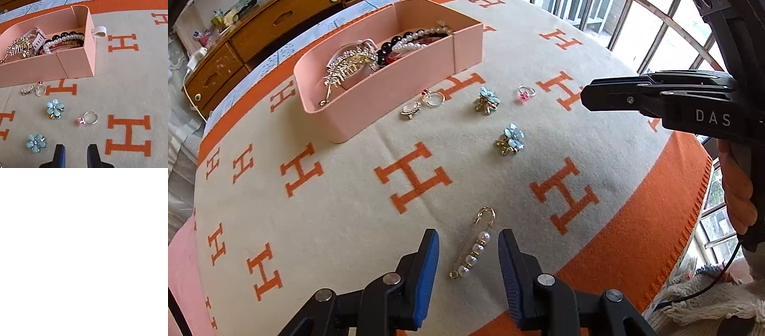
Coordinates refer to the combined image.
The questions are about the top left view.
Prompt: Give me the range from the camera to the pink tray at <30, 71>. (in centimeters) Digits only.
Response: 23.3

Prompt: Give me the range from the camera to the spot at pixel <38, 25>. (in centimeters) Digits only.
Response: 31.2

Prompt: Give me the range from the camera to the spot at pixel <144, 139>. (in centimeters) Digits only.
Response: 15.7

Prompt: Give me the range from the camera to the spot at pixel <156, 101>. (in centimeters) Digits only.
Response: 18.1

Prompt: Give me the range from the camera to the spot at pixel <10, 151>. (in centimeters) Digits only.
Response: 18.5

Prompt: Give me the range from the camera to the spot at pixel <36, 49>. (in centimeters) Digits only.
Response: 27.5

